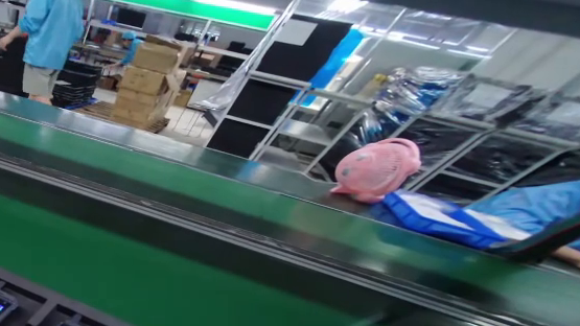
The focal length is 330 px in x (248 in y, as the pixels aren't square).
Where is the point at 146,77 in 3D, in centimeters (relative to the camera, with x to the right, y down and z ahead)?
(-108.6, -103.6, 305.7)

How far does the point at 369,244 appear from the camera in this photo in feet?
5.183

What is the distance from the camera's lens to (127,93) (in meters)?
3.250

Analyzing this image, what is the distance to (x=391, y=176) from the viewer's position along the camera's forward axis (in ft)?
5.101

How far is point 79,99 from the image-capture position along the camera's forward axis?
11.572 feet

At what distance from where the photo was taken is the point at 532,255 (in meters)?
1.553

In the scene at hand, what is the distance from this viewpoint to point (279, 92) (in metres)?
3.573

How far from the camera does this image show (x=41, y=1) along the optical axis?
2.096m

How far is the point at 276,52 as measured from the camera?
3.318 metres

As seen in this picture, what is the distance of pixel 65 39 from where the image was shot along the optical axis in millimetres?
2366
